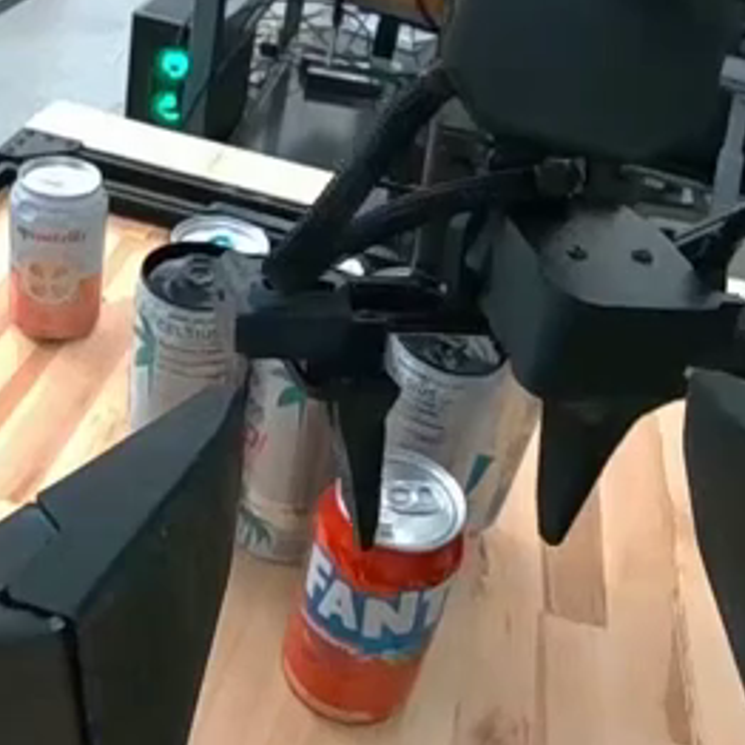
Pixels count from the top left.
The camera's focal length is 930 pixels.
1. Give an estimate of the overall length of the canned beverage at pixel (58, 191). Give it in cm. A rough figure will do.
My estimate is 13 centimetres.
2. Tell me how far it is between the canned beverage at pixel (58, 191) and the can at pixel (373, 590). Give it in cm. A rough figure will do.
approx 37 centimetres
3. How wide must the gripper open to fit around the canned beverage at pixel (58, 191) (cm)? A rough figure will do.
Roughly 6 centimetres.
4. What's the z-distance of the canned beverage at pixel (58, 191) from the camera (cm)? A rough figure will do.
61 centimetres, roughly.
